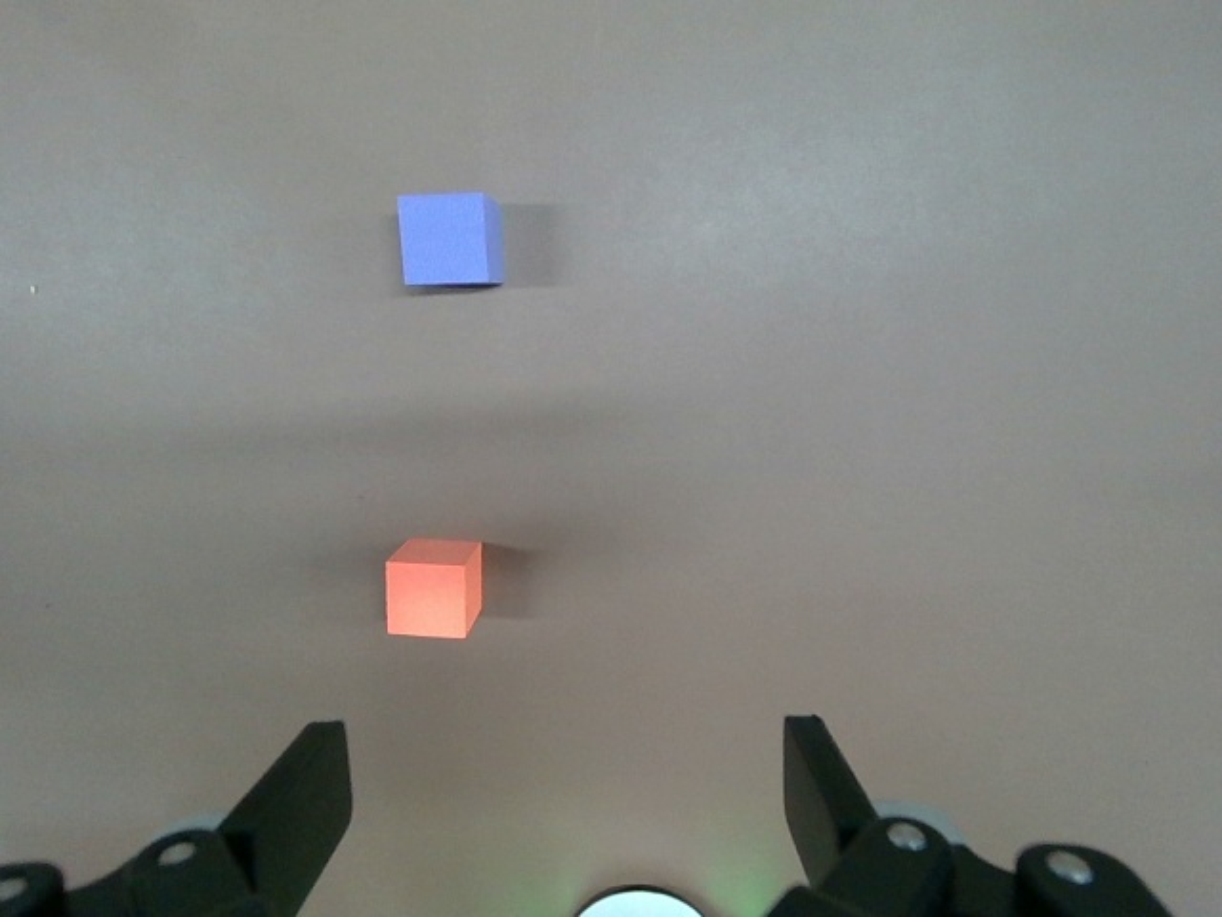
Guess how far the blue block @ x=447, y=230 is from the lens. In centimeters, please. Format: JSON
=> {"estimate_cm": 50.8}
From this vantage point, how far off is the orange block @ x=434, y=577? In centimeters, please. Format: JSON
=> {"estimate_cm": 56.6}
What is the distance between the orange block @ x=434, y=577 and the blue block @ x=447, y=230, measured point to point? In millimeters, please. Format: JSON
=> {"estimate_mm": 256}
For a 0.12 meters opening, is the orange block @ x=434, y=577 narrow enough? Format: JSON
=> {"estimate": true}
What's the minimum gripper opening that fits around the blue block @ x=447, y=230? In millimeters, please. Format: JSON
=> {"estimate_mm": 69}
